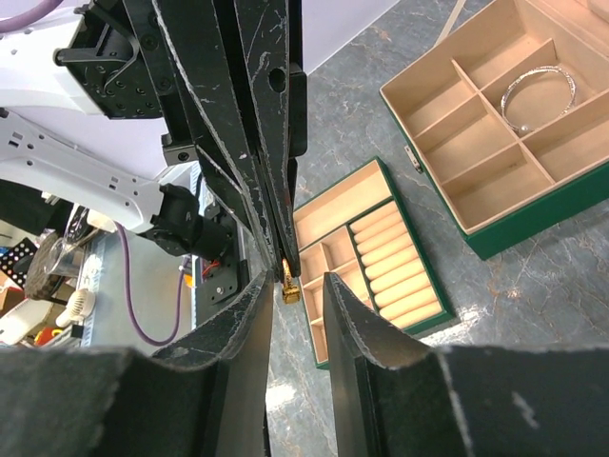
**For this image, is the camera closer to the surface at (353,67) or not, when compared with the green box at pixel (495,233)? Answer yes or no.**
no

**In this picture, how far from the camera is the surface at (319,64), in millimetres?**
about 669 mm

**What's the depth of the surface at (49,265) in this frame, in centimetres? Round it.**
about 95 cm

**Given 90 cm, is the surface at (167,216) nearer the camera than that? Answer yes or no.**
yes

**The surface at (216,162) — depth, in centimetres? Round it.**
about 18 cm

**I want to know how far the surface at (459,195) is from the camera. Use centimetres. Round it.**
about 40 cm

